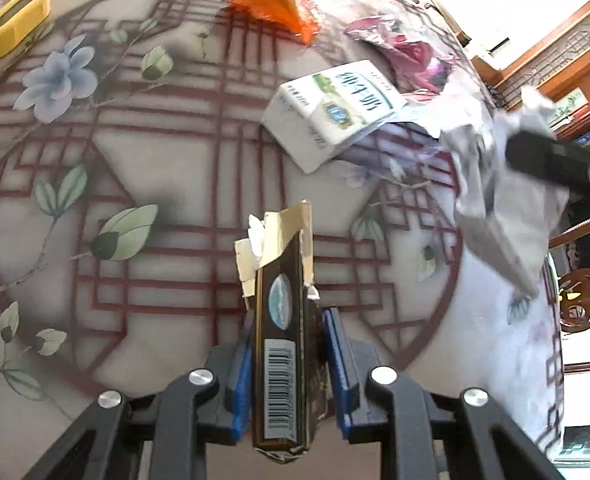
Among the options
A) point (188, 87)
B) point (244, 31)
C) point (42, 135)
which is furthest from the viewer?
point (244, 31)

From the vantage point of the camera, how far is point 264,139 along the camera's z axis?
0.202 metres

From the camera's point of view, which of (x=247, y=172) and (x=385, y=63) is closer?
(x=247, y=172)

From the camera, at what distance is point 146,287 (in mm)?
144

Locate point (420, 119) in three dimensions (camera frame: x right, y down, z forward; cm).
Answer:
(10.7, -10.3, 23.2)

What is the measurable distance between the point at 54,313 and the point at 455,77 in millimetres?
561

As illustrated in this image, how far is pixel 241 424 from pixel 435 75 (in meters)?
0.304

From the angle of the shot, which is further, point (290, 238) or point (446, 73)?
point (446, 73)

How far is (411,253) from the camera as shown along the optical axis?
0.223 metres

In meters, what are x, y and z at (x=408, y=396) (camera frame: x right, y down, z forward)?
(0.030, 0.041, 0.068)

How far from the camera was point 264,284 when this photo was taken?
103 millimetres

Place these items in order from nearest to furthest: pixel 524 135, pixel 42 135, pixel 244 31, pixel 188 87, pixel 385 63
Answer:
1. pixel 524 135
2. pixel 42 135
3. pixel 188 87
4. pixel 244 31
5. pixel 385 63

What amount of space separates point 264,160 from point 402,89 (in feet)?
0.694

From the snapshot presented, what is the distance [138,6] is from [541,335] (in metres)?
0.584

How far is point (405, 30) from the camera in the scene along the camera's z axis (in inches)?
15.23

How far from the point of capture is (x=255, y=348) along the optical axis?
0.309 feet

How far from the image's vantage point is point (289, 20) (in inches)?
9.09

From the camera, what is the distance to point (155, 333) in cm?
13.9

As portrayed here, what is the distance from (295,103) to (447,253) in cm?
17.4

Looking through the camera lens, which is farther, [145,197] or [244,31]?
[244,31]

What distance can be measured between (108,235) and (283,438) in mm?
132

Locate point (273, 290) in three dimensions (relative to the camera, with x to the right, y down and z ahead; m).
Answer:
(-0.007, 0.017, 0.102)

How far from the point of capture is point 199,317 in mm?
151
